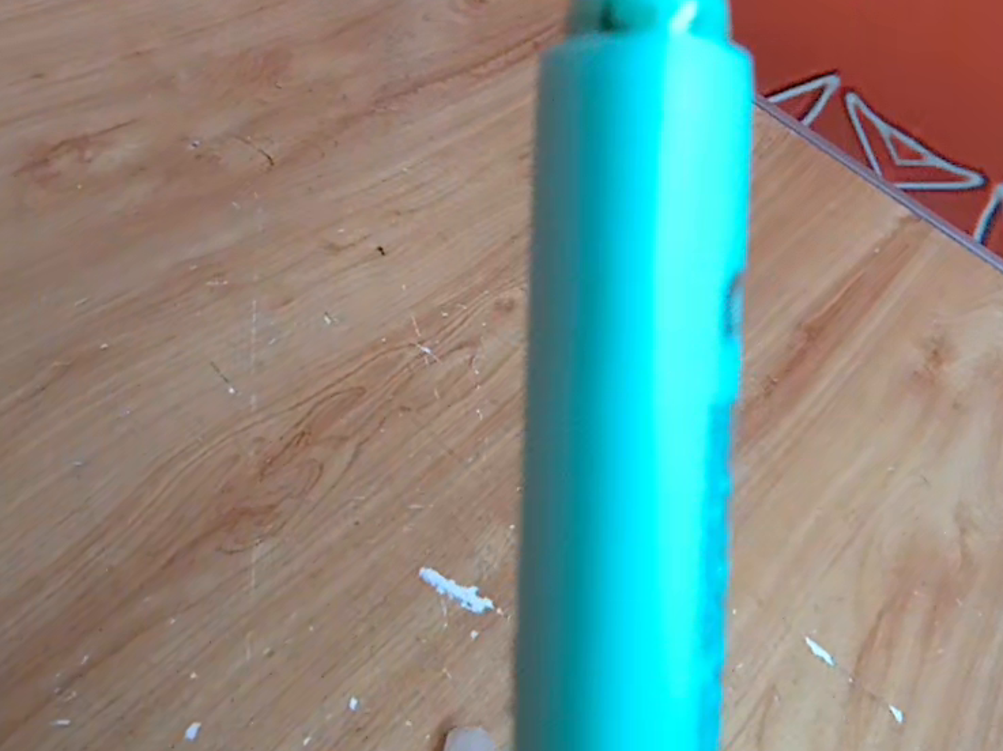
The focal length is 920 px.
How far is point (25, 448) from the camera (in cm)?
31.9
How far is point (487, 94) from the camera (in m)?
0.532
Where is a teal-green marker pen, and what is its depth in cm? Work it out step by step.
Position in the image: (647, 75)
Edge pixels: (528, 376), (738, 385)
Size in pixels = √((738 − 528)² + (385 − 376)²) = 210 px
Real size ≈ 1.4 cm
Depth = focal length × real size / size in pixels = 920 × 1.4 / 210 = 6.1 cm
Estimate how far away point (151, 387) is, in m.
0.349
